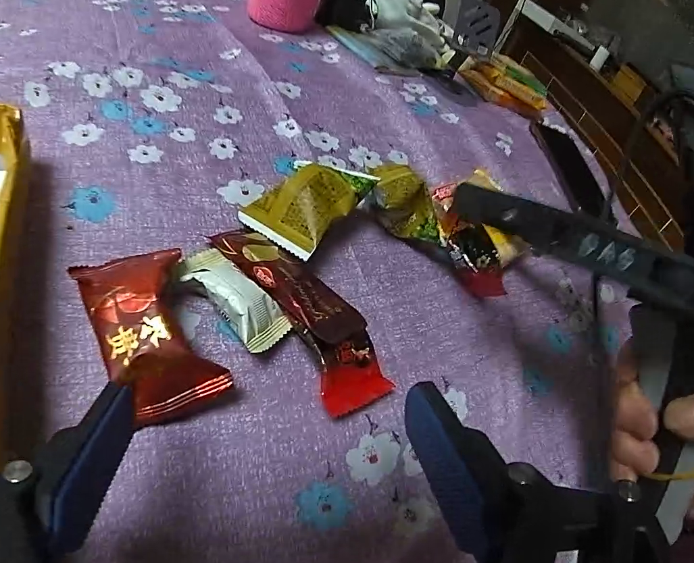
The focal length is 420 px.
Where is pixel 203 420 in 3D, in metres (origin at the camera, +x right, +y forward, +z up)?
(-0.055, 0.150, -0.055)

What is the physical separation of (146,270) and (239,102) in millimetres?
181

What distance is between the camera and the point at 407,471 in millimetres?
172

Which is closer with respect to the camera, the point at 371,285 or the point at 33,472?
the point at 33,472

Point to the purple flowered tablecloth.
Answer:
(165, 59)

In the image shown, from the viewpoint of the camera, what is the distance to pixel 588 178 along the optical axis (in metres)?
0.443

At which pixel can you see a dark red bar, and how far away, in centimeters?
(307, 308), 17.7 centimeters

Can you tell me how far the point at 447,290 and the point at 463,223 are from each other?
0.042m

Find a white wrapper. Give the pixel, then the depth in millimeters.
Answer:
[236, 302], 164 millimeters

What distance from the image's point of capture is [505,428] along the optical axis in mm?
206

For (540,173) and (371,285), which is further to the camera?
(540,173)

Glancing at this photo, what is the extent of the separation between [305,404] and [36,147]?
217 millimetres

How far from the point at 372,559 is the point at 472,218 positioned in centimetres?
16.1

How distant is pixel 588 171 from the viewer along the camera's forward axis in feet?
1.488

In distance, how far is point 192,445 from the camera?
0.143m

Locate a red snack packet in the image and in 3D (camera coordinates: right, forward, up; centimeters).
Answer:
(149, 335), at (-6.8, 13.2, -1.9)

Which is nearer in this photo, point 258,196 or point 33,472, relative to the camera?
point 33,472

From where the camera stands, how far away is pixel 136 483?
0.410 ft

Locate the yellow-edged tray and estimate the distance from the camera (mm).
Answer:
(3, 254), 118 mm

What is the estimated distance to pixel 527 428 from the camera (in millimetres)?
212

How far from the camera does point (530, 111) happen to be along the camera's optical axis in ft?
1.640

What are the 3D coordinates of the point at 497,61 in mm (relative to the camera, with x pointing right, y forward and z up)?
(211, 469, 284)
